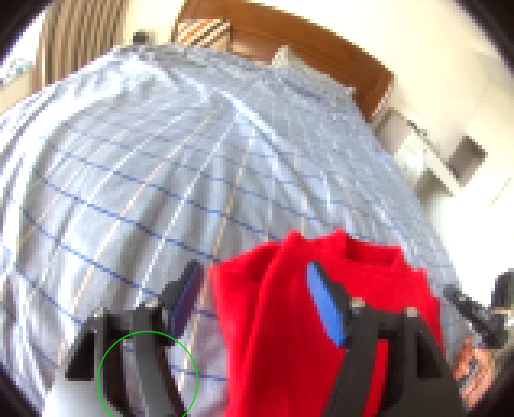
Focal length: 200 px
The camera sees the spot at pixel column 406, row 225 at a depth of 37 cm.
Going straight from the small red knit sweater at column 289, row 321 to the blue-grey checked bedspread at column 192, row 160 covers 22 cm.
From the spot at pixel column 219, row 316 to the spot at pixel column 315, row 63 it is 159 cm.
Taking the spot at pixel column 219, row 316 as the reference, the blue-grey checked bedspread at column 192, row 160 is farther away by 11 cm.
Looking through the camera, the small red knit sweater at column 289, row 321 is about 14 cm away.
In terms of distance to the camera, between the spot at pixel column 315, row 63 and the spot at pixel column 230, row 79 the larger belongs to the spot at pixel column 315, row 63.
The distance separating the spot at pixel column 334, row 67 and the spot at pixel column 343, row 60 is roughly 11 cm.
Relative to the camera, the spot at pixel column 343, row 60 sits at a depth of 105 cm.
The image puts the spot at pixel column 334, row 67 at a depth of 110 cm.
